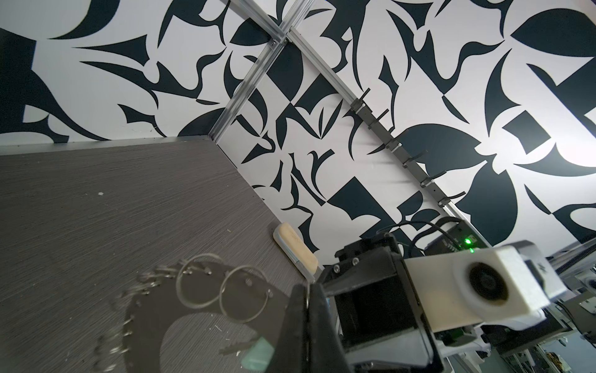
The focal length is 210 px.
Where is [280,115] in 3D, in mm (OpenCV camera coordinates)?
(-88, -208, 739)

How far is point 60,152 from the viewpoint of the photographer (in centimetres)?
39.4

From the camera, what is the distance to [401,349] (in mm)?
130

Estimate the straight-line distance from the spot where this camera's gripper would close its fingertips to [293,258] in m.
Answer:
0.584

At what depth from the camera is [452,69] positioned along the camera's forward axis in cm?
57.3

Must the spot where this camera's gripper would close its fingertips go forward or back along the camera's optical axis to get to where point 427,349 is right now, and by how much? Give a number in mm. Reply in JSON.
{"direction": "forward", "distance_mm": 42}

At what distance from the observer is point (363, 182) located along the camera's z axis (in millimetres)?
703

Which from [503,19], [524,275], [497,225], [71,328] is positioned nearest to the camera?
[524,275]

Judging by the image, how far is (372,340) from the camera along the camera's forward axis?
12.6 centimetres

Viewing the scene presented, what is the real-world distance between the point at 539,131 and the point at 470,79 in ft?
0.707

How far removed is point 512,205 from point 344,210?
47.8 cm

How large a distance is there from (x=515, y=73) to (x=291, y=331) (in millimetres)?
784

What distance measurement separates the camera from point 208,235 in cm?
50.4

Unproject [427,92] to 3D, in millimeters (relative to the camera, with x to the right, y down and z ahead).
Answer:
(352, -232, 600)

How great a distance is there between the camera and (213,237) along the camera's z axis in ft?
1.684

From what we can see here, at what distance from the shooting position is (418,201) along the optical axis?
66.5 cm

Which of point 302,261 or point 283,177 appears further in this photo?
point 283,177

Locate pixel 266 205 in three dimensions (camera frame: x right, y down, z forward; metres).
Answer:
(-0.139, 0.091, 0.754)

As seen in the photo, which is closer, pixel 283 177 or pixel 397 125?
pixel 397 125

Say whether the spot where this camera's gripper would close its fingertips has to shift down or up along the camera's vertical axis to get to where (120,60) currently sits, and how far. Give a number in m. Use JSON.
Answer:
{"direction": "up", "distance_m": 0.264}

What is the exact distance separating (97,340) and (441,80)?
866 millimetres

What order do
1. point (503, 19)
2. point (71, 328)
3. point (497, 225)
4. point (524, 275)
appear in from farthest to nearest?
point (497, 225) → point (503, 19) → point (71, 328) → point (524, 275)

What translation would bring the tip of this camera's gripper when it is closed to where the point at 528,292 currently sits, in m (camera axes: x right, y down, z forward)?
(0.115, 0.004, 0.013)

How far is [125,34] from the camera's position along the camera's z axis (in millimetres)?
376

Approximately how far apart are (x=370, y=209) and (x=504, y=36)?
0.553m

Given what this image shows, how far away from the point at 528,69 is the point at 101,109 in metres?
1.013

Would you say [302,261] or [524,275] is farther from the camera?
[302,261]
